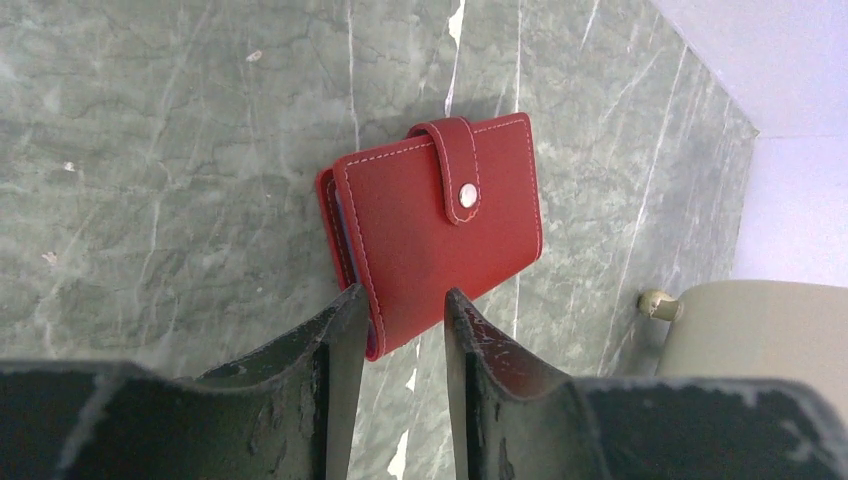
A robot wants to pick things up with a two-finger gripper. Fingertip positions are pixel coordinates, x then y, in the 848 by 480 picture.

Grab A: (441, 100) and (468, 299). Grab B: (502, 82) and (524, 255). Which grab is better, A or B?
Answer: A

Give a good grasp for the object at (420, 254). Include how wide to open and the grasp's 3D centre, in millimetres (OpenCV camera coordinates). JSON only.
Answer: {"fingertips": [[423, 102], [455, 308]], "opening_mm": 90, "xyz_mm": [8, -12, 181]}

